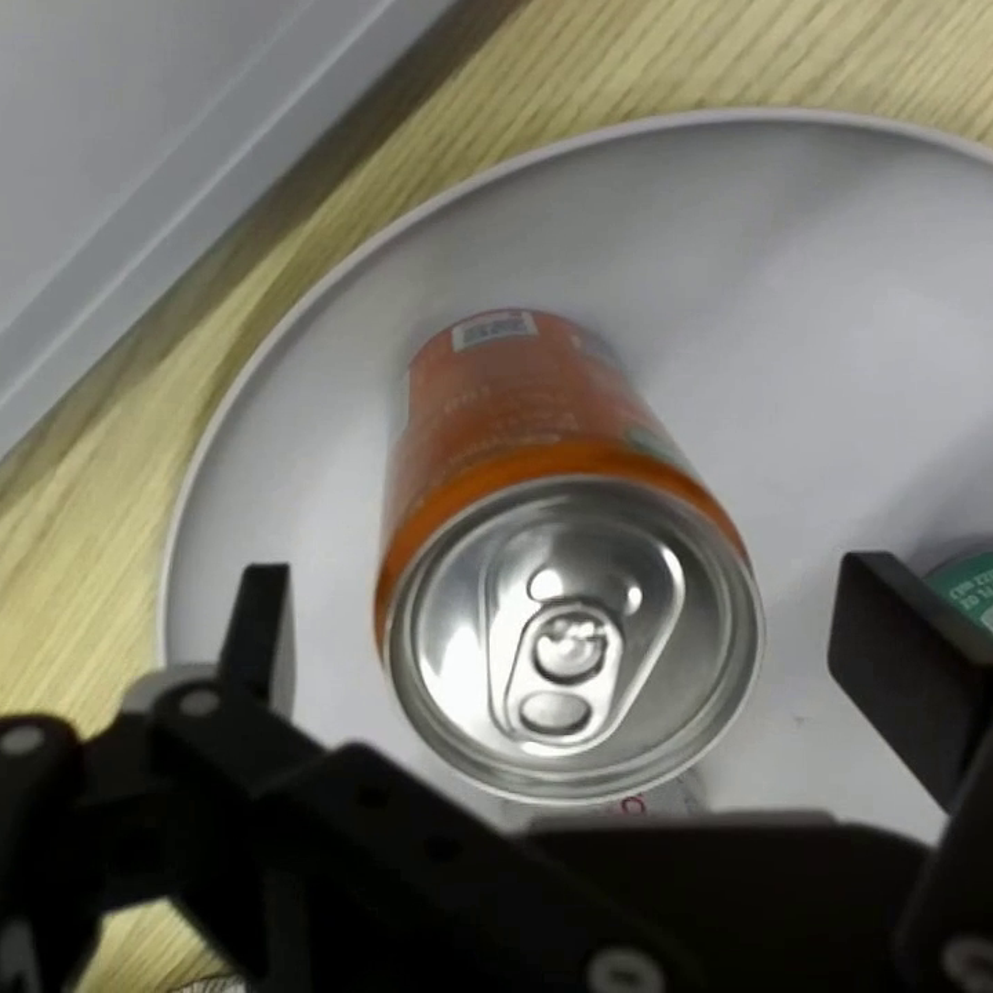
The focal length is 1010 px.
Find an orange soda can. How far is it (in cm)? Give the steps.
Position in the image: (564, 604)
Endpoints: (388, 672), (686, 462)
Apparent span = √((686 − 388)² + (672 − 462)²) = 365 px
True span ≈ 5.3 cm
Depth = focal length × true span / apparent span = 1010 × 5.3 / 365 = 14.7 cm
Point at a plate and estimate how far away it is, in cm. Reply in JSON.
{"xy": [926, 370], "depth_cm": 23.3}
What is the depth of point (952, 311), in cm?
22.7
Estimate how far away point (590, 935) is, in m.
0.072
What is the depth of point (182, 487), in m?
0.231
